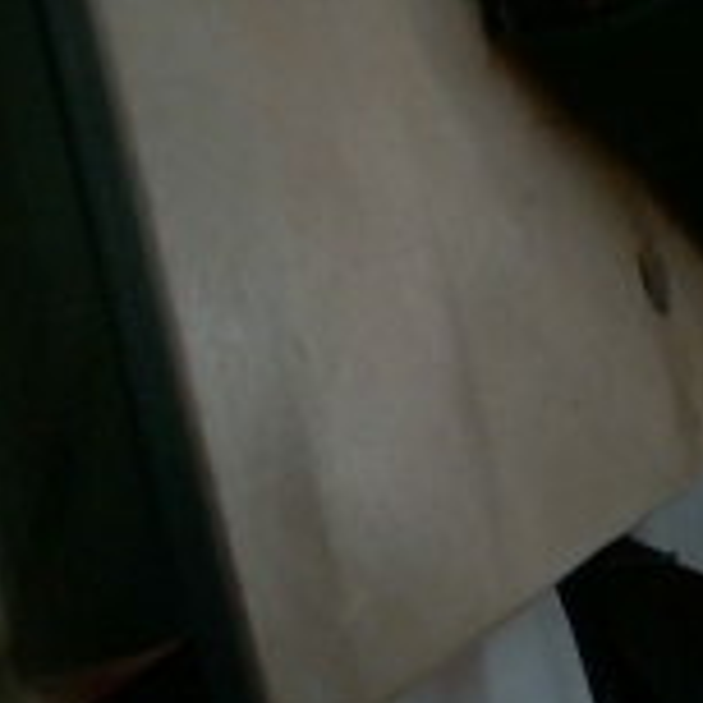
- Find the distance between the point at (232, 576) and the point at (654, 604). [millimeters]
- 65 millimeters.
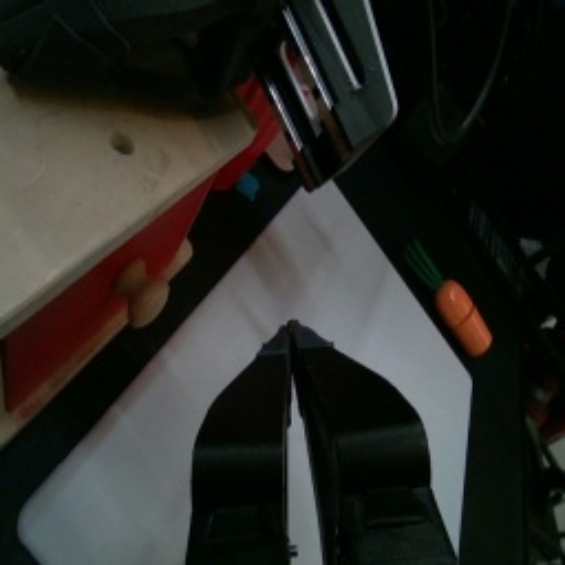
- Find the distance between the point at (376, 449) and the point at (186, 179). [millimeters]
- 115 millimeters.
